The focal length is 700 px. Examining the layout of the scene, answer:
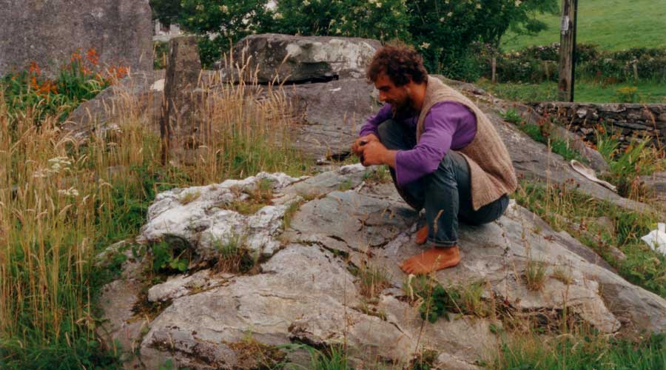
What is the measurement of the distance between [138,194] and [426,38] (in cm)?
905

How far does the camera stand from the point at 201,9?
1402cm

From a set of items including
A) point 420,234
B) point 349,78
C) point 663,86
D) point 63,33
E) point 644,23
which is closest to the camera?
point 420,234

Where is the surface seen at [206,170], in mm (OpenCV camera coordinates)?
(-1075, -122, 5910)

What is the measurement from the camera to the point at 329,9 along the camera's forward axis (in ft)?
41.7

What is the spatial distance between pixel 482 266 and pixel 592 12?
2686 cm

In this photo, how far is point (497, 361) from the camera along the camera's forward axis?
3631mm

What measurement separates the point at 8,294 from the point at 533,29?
64.2 ft

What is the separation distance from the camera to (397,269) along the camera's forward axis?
4.31 metres

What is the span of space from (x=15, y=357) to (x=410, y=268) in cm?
230

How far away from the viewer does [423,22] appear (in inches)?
527

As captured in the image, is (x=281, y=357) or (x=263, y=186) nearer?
(x=281, y=357)

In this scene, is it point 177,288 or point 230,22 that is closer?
point 177,288

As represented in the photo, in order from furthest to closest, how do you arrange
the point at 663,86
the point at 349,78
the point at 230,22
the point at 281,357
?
the point at 663,86 → the point at 230,22 → the point at 349,78 → the point at 281,357

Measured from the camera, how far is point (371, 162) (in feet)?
13.6

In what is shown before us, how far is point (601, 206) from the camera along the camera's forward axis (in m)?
6.70

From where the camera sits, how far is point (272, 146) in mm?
6539

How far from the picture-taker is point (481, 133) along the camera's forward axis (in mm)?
4281

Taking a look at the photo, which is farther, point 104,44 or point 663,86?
point 663,86

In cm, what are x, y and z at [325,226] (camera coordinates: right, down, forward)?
(-5, 28, 462)

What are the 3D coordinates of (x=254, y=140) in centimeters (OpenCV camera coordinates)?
(-73, -42, 648)

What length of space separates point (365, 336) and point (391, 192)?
1845 millimetres

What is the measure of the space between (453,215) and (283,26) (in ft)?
32.8
